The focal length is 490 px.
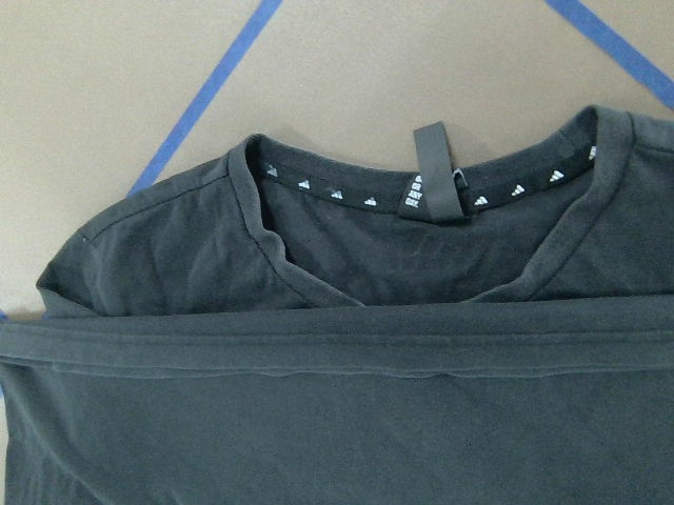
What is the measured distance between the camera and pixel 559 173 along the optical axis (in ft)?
0.798

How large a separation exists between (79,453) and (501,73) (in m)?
0.357

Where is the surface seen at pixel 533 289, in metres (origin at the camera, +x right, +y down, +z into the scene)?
(0.101, 0.020, 0.253)

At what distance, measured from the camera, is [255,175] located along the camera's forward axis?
0.944ft

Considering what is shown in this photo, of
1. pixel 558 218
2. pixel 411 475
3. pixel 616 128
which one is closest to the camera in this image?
pixel 616 128

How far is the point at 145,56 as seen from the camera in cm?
30.0

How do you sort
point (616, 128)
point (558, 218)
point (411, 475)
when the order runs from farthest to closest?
point (411, 475) → point (558, 218) → point (616, 128)

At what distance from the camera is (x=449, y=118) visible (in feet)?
0.849

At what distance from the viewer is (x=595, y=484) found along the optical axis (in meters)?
0.257

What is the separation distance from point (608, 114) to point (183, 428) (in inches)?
12.05

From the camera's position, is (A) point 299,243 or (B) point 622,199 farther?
(A) point 299,243

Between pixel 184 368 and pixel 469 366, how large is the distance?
17.0 cm

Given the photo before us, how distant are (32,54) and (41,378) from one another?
0.223m

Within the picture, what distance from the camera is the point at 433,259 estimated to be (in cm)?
26.9

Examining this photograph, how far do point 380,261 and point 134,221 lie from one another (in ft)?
0.530

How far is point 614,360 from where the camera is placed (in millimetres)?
241

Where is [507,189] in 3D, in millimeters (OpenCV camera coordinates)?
(87, -32, 251)

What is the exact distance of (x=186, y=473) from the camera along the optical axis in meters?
0.325

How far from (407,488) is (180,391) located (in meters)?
0.153

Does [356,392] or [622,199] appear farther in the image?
[356,392]

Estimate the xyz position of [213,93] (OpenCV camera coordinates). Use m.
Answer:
(-0.075, -0.095, 0.292)

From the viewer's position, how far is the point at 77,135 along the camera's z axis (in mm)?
320

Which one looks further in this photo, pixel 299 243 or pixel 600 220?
pixel 299 243
